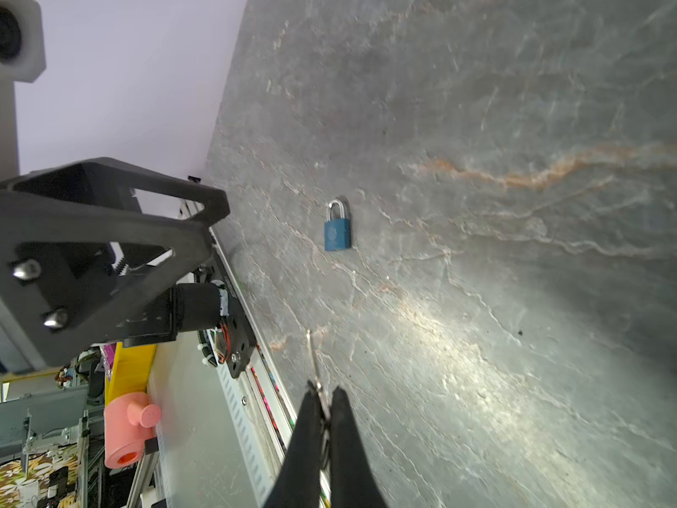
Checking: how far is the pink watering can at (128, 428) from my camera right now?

0.640 metres

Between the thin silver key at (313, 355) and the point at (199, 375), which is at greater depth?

the point at (199, 375)

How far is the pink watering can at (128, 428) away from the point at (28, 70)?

0.770 metres

